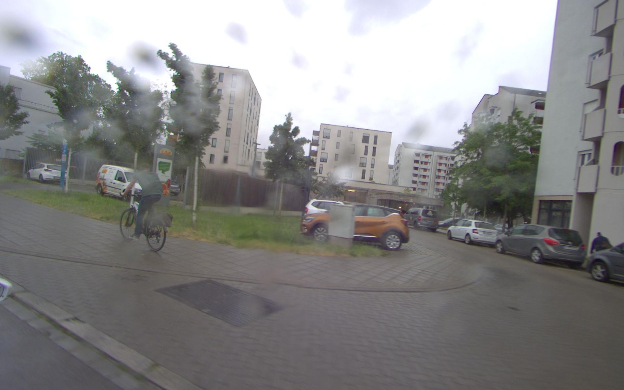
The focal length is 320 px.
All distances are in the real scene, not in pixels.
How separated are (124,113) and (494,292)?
12848 mm

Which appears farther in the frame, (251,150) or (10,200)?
(251,150)

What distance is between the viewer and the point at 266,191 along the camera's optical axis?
2373 cm

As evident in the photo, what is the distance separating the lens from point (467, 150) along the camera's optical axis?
81.7 feet

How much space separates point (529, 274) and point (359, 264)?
5.86 meters

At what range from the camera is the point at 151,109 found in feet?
38.8

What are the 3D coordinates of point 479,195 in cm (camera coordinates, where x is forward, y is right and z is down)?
(2608, 1347, -62)

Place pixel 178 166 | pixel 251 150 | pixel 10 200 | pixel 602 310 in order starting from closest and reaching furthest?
pixel 602 310 → pixel 10 200 → pixel 178 166 → pixel 251 150

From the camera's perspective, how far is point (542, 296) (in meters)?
6.85

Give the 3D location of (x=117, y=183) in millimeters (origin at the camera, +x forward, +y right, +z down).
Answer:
(17463, -10664, -1085)

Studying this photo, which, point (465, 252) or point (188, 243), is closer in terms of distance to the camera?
point (188, 243)

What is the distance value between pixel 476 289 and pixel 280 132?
1370 centimetres

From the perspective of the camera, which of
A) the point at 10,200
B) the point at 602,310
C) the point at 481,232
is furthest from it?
the point at 481,232

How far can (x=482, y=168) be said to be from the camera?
23598 mm

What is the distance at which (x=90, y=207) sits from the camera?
1169 centimetres

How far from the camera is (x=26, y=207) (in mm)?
11123

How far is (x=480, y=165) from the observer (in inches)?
917

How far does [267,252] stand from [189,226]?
10.9ft

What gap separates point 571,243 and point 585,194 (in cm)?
596

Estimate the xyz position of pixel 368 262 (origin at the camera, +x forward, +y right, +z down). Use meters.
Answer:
(8.03, 1.38, 1.43)

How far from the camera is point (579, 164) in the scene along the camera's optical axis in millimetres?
18077

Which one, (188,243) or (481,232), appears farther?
(481,232)

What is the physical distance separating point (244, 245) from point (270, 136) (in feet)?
39.1
